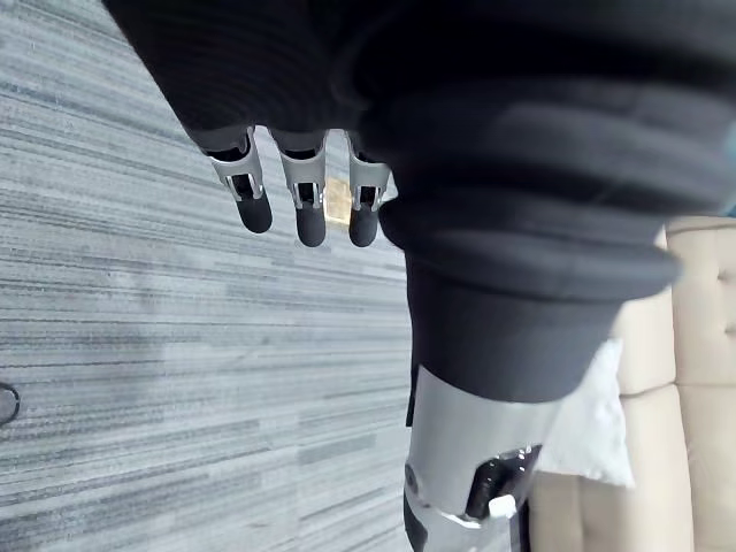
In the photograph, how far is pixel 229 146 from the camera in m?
0.113

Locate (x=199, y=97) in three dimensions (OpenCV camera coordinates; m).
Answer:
(-0.040, -0.043, 0.078)

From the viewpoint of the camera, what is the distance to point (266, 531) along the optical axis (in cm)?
60.7

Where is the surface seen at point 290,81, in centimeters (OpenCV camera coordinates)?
(-1.7, -4.0, 6.8)

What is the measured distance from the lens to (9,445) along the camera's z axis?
1.392 feet

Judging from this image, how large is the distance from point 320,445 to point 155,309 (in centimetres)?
39.0

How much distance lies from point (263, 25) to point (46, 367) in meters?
0.590

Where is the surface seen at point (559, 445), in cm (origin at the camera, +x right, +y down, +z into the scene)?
(50.9, 44.4, 97.6)

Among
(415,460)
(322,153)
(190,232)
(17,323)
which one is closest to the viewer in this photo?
(415,460)

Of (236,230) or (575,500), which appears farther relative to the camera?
(575,500)

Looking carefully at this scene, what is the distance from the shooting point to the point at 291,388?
65.6cm

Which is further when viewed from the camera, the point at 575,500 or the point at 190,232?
the point at 575,500

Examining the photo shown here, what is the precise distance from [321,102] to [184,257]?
567mm

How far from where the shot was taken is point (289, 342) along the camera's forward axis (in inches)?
25.93

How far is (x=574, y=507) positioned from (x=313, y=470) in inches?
35.74

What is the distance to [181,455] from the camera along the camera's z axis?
0.534 metres

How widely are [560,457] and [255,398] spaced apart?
86.0 centimetres

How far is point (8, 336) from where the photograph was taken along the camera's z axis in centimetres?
43.4

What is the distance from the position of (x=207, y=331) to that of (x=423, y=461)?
1.867 feet

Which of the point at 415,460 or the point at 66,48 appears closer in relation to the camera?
the point at 415,460

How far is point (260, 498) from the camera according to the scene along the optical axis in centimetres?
60.6

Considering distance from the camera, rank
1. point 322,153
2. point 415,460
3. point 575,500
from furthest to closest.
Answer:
point 575,500
point 322,153
point 415,460

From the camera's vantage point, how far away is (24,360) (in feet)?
1.448
